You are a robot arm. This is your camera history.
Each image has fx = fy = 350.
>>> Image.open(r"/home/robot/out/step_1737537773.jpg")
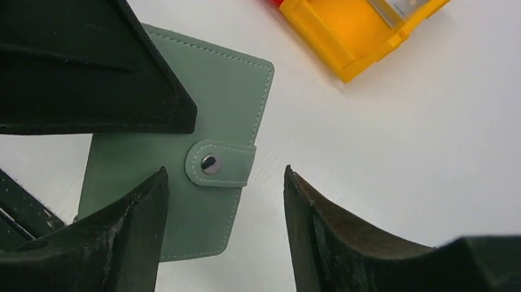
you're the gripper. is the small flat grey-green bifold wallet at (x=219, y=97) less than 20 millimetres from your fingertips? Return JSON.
{"value": false}
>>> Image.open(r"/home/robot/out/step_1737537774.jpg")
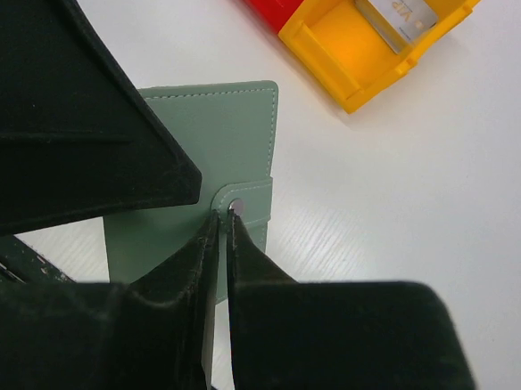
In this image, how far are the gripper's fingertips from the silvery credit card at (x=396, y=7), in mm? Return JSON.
{"value_mm": 385}
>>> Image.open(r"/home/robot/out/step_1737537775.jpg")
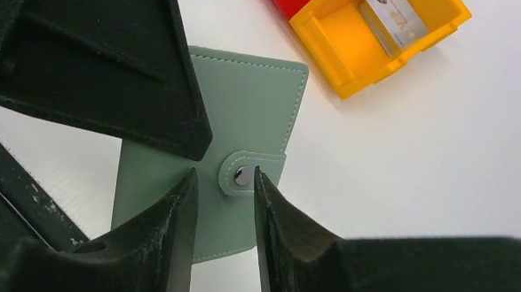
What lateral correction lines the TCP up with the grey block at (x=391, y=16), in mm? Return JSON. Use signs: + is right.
{"right_mm": 210}
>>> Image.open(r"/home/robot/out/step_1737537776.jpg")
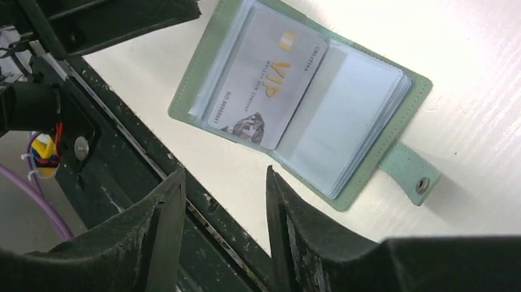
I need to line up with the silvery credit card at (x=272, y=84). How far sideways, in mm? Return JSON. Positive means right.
{"right_mm": 31}
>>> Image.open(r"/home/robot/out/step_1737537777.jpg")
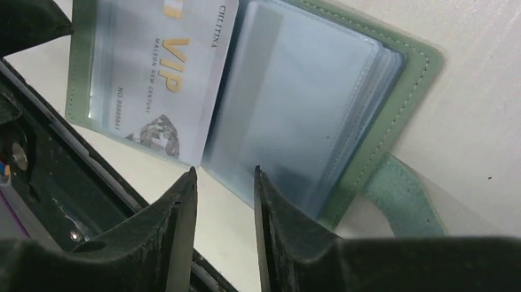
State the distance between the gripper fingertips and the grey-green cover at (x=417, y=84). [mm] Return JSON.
{"value_mm": 83}
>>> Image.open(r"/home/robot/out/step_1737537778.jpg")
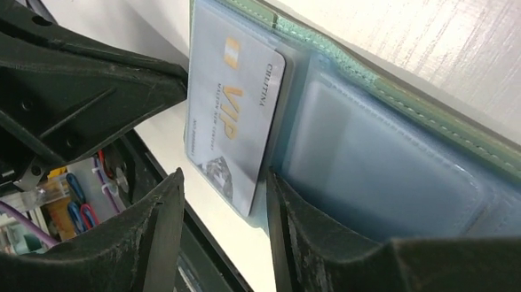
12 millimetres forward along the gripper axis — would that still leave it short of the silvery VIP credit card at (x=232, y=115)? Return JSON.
{"value": true}
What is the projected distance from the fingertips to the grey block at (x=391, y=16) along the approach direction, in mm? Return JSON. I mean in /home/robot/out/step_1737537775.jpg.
{"value_mm": 332}
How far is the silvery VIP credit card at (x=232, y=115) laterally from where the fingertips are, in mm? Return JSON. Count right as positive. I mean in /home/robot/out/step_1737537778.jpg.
{"right_mm": 3}
